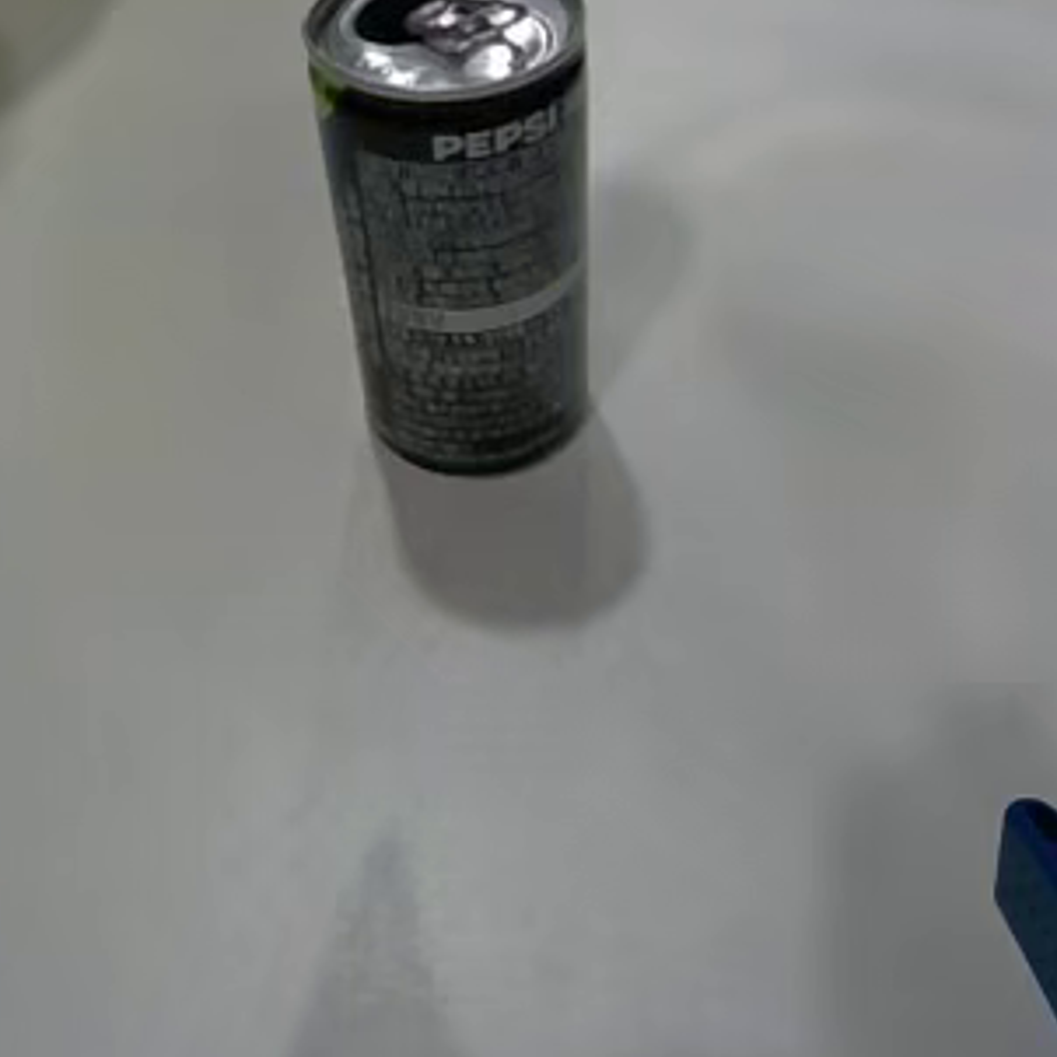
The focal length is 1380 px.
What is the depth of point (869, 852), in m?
0.250
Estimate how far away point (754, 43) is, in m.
0.425
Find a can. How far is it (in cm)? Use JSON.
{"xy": [449, 113], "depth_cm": 23.8}
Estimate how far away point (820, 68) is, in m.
0.415
